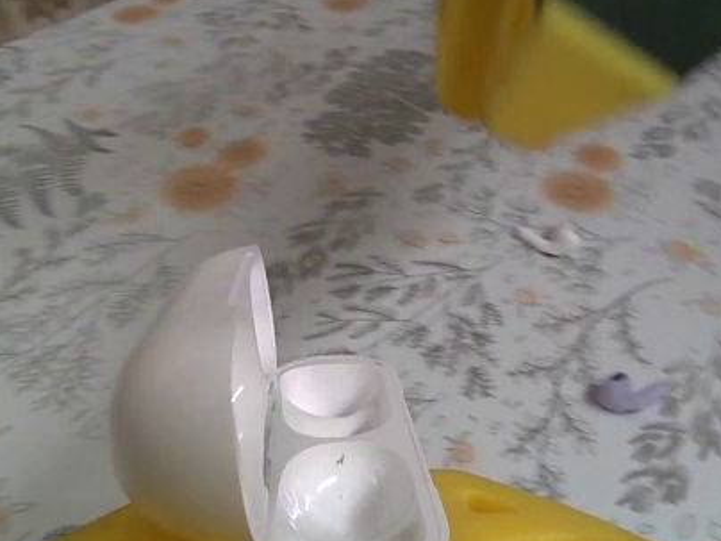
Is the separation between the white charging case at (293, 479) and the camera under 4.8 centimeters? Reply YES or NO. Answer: NO
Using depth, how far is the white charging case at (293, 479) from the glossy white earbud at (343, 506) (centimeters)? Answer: 0.6 centimeters
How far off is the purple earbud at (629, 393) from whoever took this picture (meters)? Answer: 0.294 meters
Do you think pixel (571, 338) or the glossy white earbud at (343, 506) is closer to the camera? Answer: the glossy white earbud at (343, 506)
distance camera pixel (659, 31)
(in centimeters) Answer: 14.1 centimeters
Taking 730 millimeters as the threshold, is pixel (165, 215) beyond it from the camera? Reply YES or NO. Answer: NO
